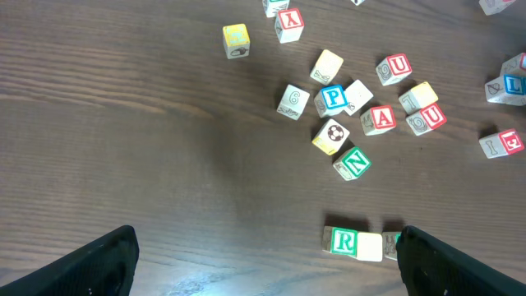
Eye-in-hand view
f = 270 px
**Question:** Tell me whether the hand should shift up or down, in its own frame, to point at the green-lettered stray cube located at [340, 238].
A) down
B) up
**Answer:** A) down

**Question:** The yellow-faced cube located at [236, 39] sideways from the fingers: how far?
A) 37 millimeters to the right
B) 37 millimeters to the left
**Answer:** B) 37 millimeters to the left

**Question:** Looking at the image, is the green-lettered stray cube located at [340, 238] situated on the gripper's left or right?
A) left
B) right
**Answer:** B) right

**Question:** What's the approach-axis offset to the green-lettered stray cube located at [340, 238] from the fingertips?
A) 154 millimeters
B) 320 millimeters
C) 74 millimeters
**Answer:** A) 154 millimeters

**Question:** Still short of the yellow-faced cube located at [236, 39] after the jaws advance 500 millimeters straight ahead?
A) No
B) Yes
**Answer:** A) No

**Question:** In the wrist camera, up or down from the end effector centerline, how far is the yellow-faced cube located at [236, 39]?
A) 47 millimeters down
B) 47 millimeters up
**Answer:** B) 47 millimeters up

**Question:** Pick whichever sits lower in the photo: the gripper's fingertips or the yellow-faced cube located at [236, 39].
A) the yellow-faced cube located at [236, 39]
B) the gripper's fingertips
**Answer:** B) the gripper's fingertips

